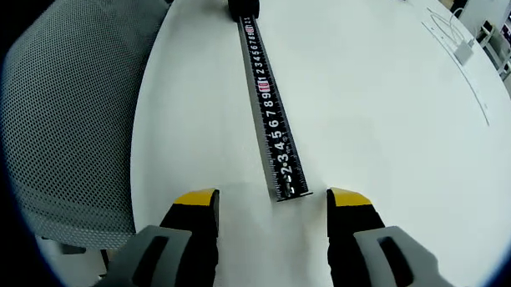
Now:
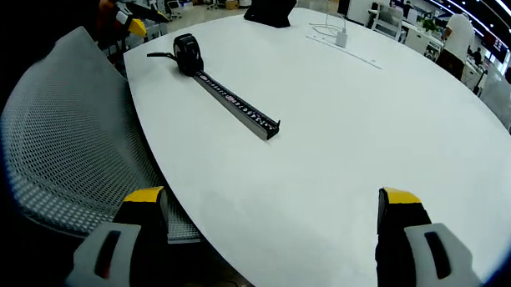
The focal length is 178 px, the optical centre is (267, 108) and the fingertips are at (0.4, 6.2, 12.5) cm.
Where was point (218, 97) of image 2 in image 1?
[249, 74]
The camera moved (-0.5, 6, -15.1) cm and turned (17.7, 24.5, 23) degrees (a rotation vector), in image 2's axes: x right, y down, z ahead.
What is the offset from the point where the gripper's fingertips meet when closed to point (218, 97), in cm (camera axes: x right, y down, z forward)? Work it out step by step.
In image 1: (249, 74)
Lens distortion: small
With the camera's turn undone = (249, 74) rotated by (-17.7, -24.5, -23) degrees = (162, 156)
Parallax in y = 156 - 97 = 59 px
Pixels from centre = 156 - 108 = 48 px
Depth = (focal length × move down - pixels from centre × move ahead) / parallax = (178 × 6 - 48 × (-15.1)) / 59 = (1068 - (-724.8)) / 59 = 1792.8 / 59 = 30.4 cm
Right of the camera ≈ -8.7 cm
Down from the camera ≈ -2.0 cm
From the fingertips = (right, down, depth) - fingertips = (-8.7, -2.0, 30.4) - (0.4, 6.2, 12.5) = (-9.1, -8.2, 17.9) cm
Between the fingers? no
